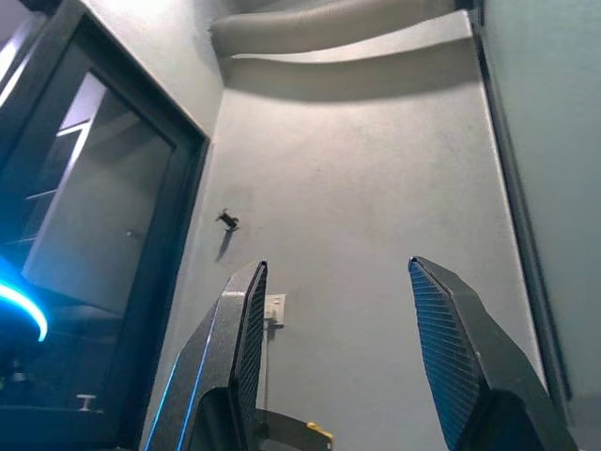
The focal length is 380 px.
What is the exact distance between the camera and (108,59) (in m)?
1.018

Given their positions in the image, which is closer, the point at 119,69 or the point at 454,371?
the point at 454,371

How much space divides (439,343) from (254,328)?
1.74 inches

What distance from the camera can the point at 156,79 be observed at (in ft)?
3.738

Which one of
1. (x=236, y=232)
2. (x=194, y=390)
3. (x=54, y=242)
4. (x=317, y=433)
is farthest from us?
(x=236, y=232)

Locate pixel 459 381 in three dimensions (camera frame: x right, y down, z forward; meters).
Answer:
(0.033, 0.033, 0.077)

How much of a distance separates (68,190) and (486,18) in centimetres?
116.7

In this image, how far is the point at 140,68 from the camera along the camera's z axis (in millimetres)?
1079

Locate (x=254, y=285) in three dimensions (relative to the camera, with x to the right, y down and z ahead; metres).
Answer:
(-0.011, 0.016, 0.095)

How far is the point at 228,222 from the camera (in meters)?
1.285

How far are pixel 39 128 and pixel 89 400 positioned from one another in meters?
0.648

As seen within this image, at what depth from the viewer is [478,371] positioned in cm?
6.9

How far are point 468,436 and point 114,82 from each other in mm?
1172

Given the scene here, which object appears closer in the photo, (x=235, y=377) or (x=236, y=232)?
(x=235, y=377)

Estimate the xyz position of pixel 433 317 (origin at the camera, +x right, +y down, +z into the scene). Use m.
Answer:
(0.034, 0.024, 0.095)

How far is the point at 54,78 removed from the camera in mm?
877

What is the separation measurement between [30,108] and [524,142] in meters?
1.094

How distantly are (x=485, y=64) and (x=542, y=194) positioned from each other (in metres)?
0.499

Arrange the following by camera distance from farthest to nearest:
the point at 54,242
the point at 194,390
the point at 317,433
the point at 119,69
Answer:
the point at 119,69 > the point at 54,242 > the point at 317,433 > the point at 194,390

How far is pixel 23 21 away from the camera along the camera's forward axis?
0.899 meters

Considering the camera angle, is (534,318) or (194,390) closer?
(194,390)

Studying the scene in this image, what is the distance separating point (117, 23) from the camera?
1.041m

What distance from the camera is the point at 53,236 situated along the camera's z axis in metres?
0.894
